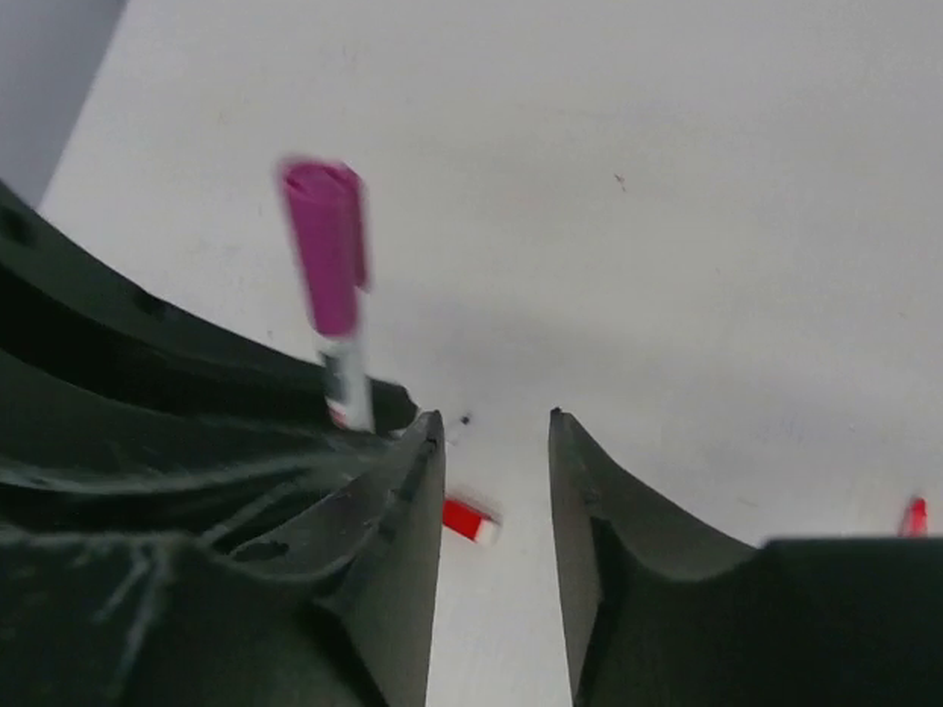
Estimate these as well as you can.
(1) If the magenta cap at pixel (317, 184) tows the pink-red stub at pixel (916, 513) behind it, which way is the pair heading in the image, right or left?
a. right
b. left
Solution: b. left
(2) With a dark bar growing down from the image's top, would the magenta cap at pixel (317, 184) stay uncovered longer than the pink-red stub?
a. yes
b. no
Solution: b. no
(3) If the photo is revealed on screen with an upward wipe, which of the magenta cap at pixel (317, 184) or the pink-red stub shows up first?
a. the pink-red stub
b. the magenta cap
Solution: a. the pink-red stub
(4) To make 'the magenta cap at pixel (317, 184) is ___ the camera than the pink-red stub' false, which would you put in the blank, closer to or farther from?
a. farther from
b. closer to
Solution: a. farther from
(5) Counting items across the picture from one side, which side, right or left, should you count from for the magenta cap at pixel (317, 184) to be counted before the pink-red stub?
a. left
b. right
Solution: a. left
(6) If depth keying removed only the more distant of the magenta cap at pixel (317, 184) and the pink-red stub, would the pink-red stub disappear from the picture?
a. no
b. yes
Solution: b. yes
